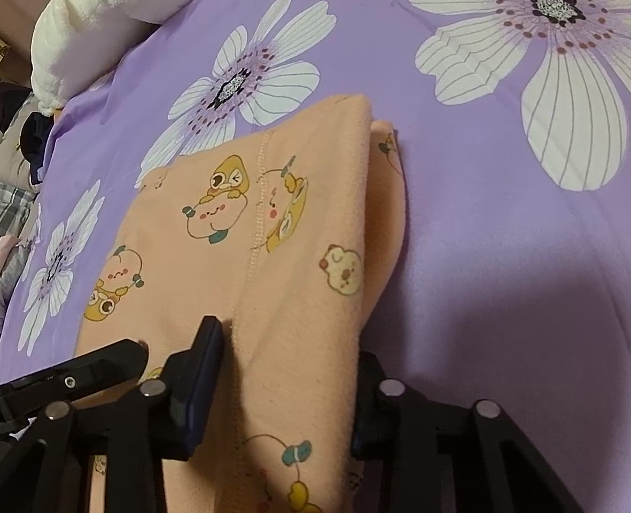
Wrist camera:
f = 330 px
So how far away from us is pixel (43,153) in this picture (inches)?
The depth is 22.2 inches.
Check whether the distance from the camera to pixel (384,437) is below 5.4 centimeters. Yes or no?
no
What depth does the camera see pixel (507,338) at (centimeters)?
9.0 centimeters or so.
